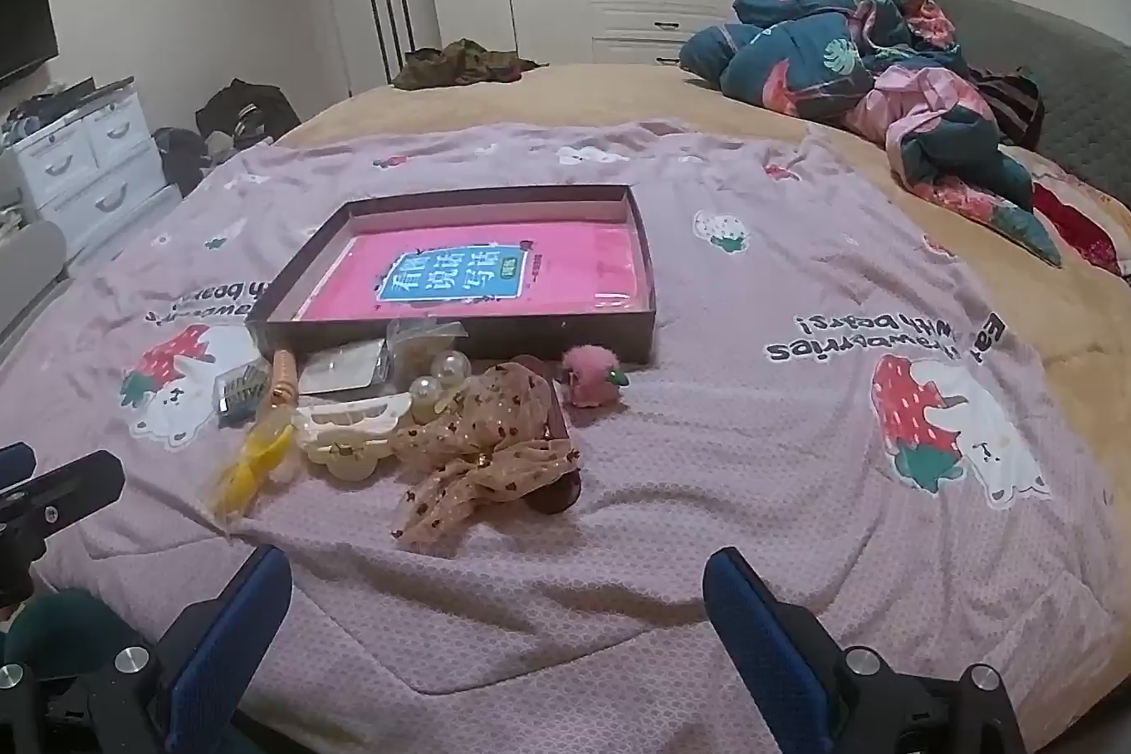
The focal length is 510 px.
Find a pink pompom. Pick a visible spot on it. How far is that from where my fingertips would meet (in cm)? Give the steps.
Where the fingertips would meet: pixel (501, 551), depth ≈ 12.9 cm
Pink pompom: pixel (595, 380), depth ≈ 28.8 cm
Forward = object depth - fingertip depth = 28.8 - 12.9 = 15.9 cm
Right of the fingertips ≈ 5.5 cm
Down from the fingertips ≈ -5.4 cm
Distance = √(forward² + right² + down²) = √(15.9² + 5.5² + (-5.4)²) = 17.7 cm
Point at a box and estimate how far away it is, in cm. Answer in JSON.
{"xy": [541, 271], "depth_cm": 42.3}
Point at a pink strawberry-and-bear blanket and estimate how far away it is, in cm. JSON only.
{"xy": [835, 410], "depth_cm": 26.7}
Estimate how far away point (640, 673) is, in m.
0.192
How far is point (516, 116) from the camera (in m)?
0.899
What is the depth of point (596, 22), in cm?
204.4
